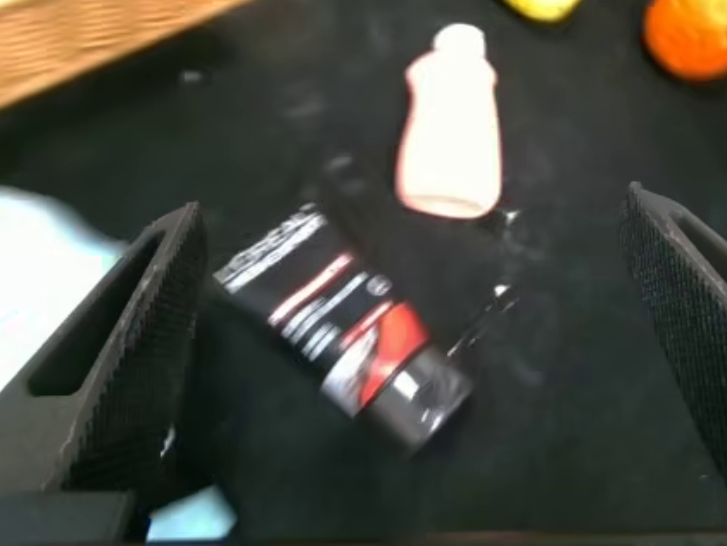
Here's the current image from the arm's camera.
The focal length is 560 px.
Is the black face-wash tube's center x pixel coordinate less than the pink bottle at column 449, row 159's?
(A) yes
(B) no

A

A point one quarter of the way from the pink bottle at column 449, row 159 toward the black face-wash tube lies on which side of the pink bottle at column 449, row 159, right or left?
(A) right
(B) left

B

With y measured downward from the top of the image, whose center has the higher y number, the pink bottle at column 449, row 159 or the black face-wash tube?
(A) the pink bottle
(B) the black face-wash tube

B

Treated as a south-up map, would the black face-wash tube lie to the north of the pink bottle at column 449, row 159?
(A) no
(B) yes

B

